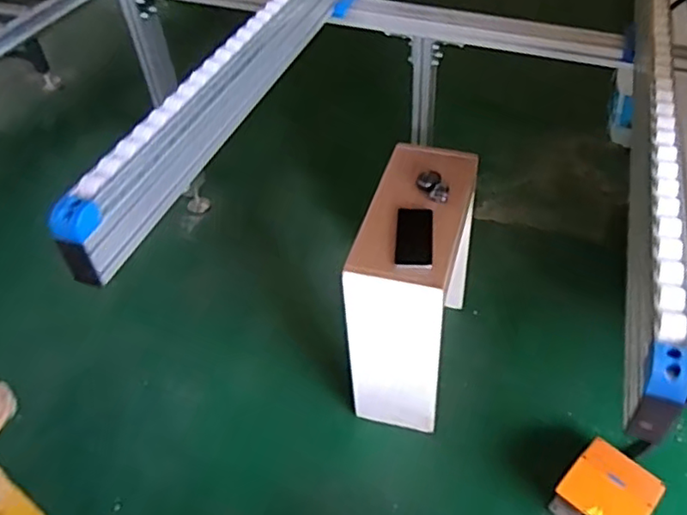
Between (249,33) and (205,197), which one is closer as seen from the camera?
(249,33)

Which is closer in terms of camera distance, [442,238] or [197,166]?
[197,166]

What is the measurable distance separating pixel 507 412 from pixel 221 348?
2.803 feet

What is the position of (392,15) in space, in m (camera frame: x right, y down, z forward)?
(0.119, -0.574, 1.433)

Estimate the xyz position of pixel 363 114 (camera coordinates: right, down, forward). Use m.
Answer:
(0.081, -0.535, 2.286)

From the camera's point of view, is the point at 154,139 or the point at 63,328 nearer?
the point at 154,139

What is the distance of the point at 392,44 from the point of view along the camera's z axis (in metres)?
2.194

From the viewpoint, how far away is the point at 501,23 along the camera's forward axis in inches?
54.74

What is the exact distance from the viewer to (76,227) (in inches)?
30.91

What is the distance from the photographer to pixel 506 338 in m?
1.658

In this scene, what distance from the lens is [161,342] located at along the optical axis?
6.166ft

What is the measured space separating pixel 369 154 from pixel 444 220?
117.2 cm

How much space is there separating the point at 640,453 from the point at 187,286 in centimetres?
136.9

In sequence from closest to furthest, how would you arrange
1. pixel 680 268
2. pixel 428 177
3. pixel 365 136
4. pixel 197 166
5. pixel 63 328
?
1. pixel 680 268
2. pixel 197 166
3. pixel 428 177
4. pixel 63 328
5. pixel 365 136

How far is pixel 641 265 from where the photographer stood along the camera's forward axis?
692 mm

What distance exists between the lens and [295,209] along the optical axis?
84.72 inches

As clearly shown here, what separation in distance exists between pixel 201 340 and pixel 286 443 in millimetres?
494

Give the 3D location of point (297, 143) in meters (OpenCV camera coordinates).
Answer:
(-0.151, -0.392, 2.132)

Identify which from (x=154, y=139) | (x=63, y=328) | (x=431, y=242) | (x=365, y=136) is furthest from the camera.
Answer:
(x=365, y=136)

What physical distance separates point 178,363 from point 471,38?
1.190m

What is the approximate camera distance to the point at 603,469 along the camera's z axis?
1.281 meters

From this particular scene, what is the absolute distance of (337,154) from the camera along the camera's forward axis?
232.2cm

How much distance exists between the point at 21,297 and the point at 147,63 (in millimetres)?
746
